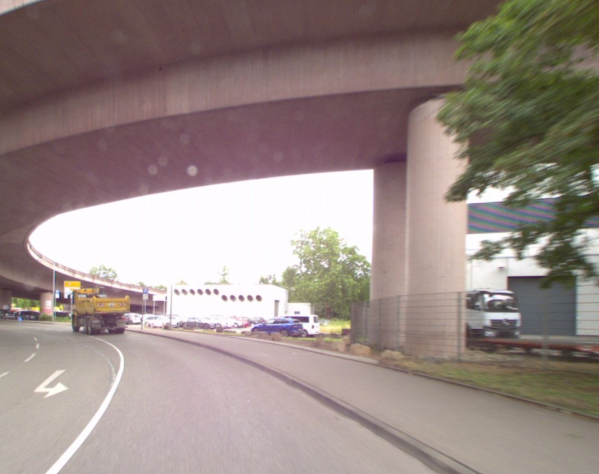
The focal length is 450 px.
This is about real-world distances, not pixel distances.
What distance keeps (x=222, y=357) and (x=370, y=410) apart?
9018mm

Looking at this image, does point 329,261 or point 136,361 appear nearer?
point 136,361

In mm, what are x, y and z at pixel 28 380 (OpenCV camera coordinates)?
(-6412, 3270, 9445)

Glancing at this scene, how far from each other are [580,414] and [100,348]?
1751cm

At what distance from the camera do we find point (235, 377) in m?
10.2

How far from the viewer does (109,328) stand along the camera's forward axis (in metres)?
28.7

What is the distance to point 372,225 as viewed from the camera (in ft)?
74.9

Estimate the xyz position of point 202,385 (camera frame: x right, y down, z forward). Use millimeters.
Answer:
(-2079, 3091, 9066)

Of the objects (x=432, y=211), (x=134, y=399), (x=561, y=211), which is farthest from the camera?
(x=432, y=211)

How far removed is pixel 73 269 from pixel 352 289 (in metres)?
46.4

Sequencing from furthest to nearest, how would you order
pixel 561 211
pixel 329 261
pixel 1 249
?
1. pixel 329 261
2. pixel 1 249
3. pixel 561 211

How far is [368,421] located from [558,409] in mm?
2815

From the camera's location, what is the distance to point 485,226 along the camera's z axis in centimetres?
4648

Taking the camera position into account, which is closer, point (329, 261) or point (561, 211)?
point (561, 211)

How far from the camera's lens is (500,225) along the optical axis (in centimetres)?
4617

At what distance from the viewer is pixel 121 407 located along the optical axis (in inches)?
263

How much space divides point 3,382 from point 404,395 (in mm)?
8467

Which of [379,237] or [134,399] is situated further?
[379,237]

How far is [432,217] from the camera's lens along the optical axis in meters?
16.7

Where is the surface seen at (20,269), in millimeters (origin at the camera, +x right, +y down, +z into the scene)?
(-38029, 4039, 56478)

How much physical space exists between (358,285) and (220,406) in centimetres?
7561

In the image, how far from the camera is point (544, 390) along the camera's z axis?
320 inches

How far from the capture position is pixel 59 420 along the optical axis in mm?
5777
